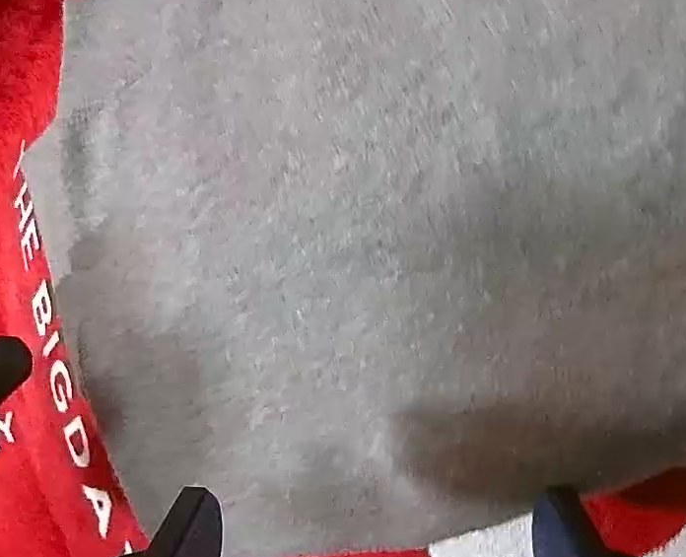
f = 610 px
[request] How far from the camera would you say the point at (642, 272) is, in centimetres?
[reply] 10.0
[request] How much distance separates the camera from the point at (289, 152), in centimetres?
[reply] 15.5
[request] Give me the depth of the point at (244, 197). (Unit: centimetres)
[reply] 16.6
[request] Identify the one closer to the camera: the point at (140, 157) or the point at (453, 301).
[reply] point at (453, 301)
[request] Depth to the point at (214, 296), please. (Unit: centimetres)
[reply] 17.5
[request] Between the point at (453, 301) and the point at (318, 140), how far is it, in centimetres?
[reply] 5.4
